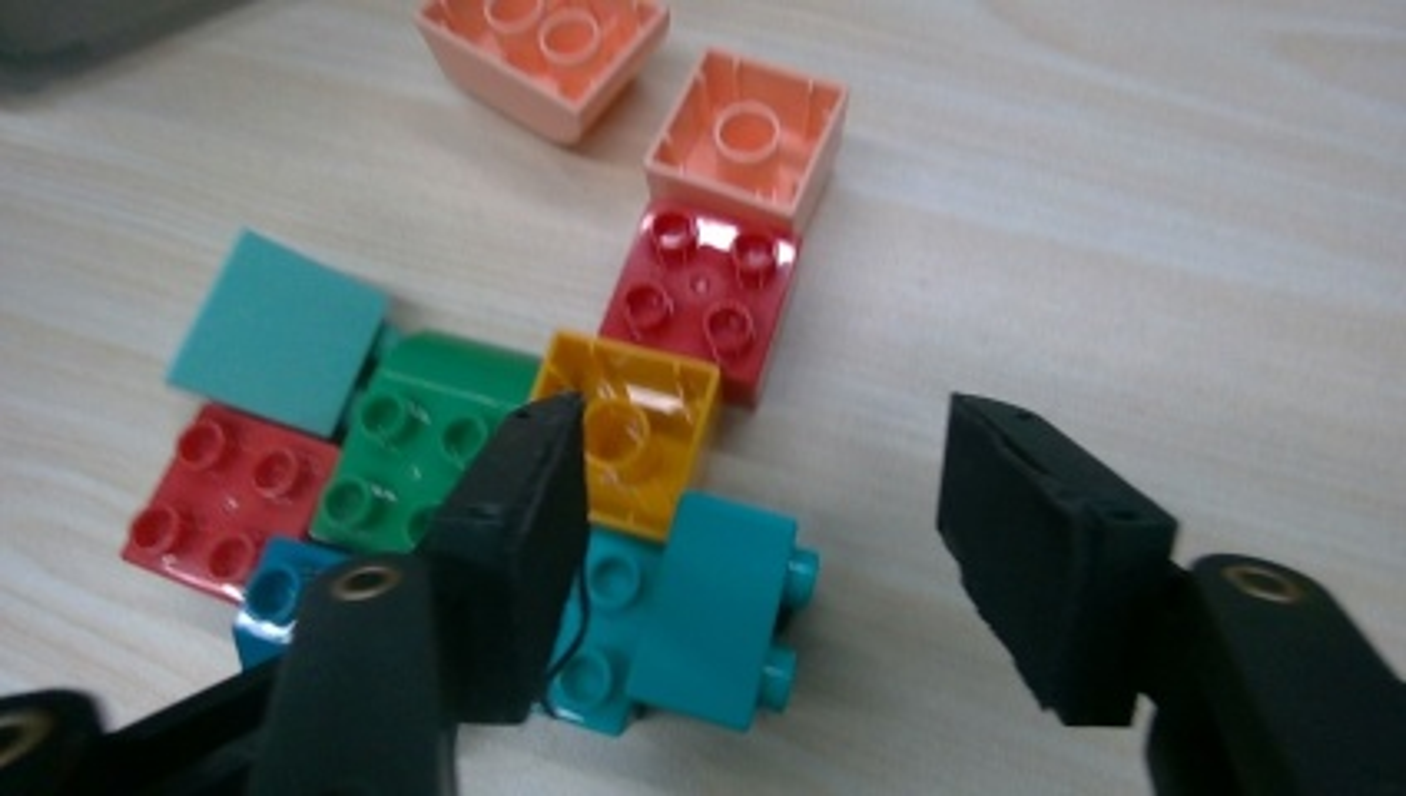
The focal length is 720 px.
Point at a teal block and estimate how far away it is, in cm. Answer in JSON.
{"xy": [276, 349], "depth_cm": 13.6}
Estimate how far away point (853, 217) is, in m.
0.162
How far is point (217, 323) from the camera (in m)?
0.131
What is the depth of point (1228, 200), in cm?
15.7
